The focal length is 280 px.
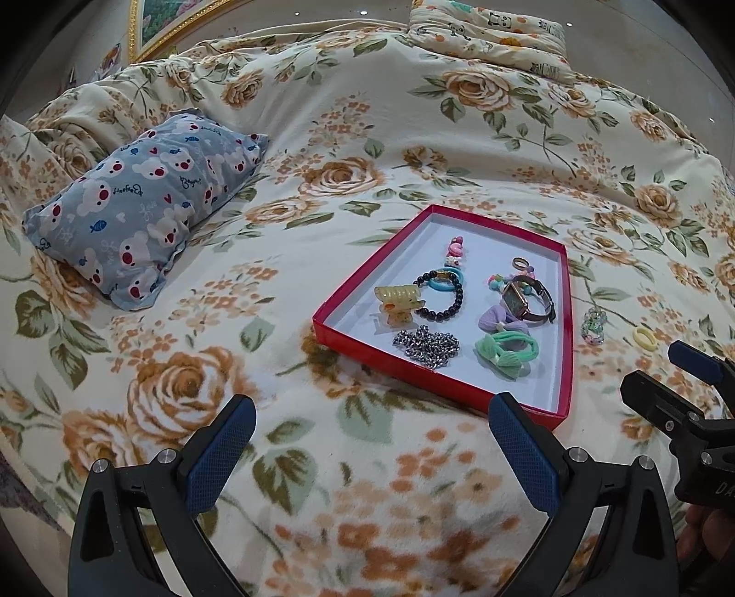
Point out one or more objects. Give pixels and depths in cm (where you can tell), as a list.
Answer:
- yellow ring-shaped hair tie (643, 338)
- pastel bead bracelet (594, 324)
- red tray (568, 331): 21.7 cm

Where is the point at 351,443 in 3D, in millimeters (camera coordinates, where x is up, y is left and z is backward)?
(-88, 14, -179)

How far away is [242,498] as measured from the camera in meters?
0.160

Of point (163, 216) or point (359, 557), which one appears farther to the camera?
point (163, 216)

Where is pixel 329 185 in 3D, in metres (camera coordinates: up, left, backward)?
(0.283, 0.093, -0.571)

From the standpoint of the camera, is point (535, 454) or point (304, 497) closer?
point (535, 454)

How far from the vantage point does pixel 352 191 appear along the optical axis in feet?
1.813

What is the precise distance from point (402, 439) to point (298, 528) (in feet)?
0.301

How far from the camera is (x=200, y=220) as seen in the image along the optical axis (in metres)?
0.517

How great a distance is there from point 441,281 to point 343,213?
264 millimetres

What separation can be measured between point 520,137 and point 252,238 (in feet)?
2.042

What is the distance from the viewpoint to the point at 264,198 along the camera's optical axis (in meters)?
0.571

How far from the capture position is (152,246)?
364 mm

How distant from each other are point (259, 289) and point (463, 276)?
251 millimetres

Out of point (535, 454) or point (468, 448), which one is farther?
point (468, 448)

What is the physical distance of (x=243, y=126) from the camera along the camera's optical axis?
1.956 ft

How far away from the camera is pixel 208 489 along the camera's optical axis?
64 mm

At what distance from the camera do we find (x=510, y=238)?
37.0cm
